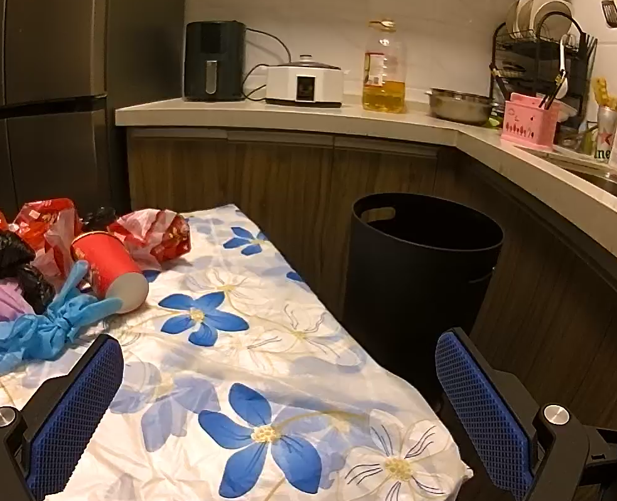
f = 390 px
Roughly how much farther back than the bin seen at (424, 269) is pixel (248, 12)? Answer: 0.882m
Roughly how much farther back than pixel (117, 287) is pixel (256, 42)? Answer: 1.022m
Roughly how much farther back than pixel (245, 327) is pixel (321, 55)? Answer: 0.996m
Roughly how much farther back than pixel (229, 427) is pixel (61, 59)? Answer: 0.509m
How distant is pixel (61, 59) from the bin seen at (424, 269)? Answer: 1.025m
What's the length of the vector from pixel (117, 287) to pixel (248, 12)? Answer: 1.398m
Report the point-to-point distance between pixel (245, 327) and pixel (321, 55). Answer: 1.316m
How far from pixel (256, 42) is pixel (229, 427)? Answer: 1.467m
